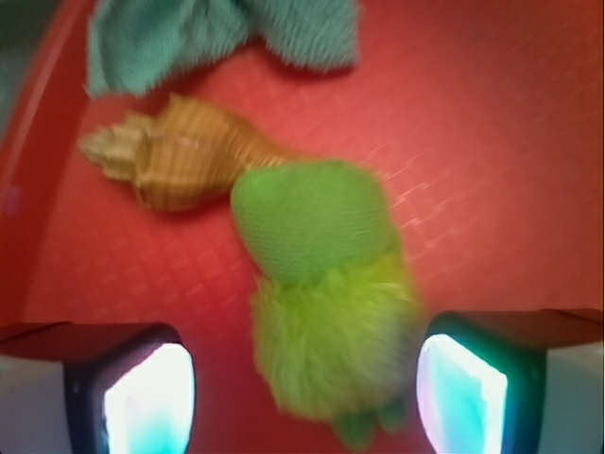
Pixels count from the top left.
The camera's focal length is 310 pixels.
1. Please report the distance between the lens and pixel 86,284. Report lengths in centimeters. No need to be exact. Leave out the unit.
10
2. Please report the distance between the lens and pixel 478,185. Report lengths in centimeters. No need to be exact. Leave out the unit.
10
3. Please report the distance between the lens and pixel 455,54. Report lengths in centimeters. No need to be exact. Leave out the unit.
10
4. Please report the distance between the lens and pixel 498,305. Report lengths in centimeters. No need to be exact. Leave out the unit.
9
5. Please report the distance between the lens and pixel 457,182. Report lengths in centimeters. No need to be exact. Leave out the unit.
10
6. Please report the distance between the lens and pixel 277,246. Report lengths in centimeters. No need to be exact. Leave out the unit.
7
